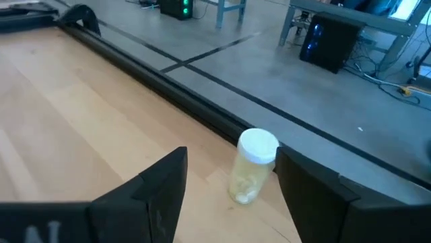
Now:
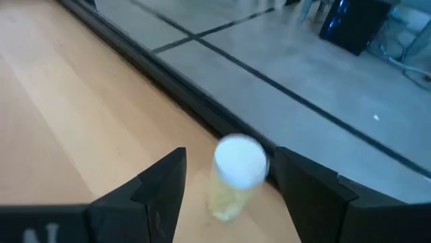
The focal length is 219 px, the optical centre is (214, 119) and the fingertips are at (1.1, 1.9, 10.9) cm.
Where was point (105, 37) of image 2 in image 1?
[116, 62]
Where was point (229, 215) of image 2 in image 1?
[248, 198]
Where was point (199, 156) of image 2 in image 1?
[215, 157]
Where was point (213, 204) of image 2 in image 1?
[233, 190]
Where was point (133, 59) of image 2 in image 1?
[144, 79]
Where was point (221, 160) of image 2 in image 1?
[245, 146]
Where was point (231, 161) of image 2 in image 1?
[254, 146]
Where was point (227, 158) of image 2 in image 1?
[251, 145]
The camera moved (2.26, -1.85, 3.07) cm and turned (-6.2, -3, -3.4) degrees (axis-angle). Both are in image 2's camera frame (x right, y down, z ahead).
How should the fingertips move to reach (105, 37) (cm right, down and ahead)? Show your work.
Match in image 1: (116, 62)
Lens distortion: small
With the camera's turn undone = (116, 62) rotated by (6.2, 3, 3.4) degrees = (131, 32)
Parallax in x = 131 − 105 = 26 px
Pixels from centre = 131 − 214 = -83 px
Depth = (focal length × move right − pixels from centre × move ahead) ÷ parallax = (219 × 2.26 − (-83) × 3.07) ÷ 26 = (494.94 − (-254.81)) ÷ 26 = 749.75 ÷ 26 = 28.8 cm
Right of the camera ≈ -14.5 cm
Down from the camera ≈ -10.9 cm
From the fingertips = (right, down, depth) − fingertips = (-14.5, -10.9, 28.8) − (1.1, 1.9, 10.9) = (-15.6, -12.8, 17.9) cm
Would the fingertips close on that exact spot? no
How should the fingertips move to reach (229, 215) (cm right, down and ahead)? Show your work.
Match in image 1: (248, 198)
Lens distortion: small
With the camera's turn undone = (248, 198) rotated by (6.2, 3, 3.4) degrees = (255, 175)
Parallax in y = 175 − 215 = -40 px
Pixels from centre = 175 − 119 = 56 px
Depth = (focal length × move down − pixels from centre × move ahead) ÷ parallax = (219 × (-1.85) − 56 × 3.07) ÷ (-40) = (-405.15 − 171.92) ÷ (-40) = -577.07 ÷ (-40) = 14.4 cm
Right of the camera = (x − centre x) × depth ÷ focal length = (229 − 214) × 14.4 ÷ 219 = 1.0 cm
Down from the camera = (y − centre y) × depth ÷ focal length = (215 − 119) × 14.4 ÷ 219 = 6.3 cm
From the fingertips = (right, down, depth) − fingertips = (1.0, 6.3, 14.4) − (1.1, 1.9, 10.9) = (-0.1, 4.4, 3.5) cm
Would the fingertips close on that exact spot? no
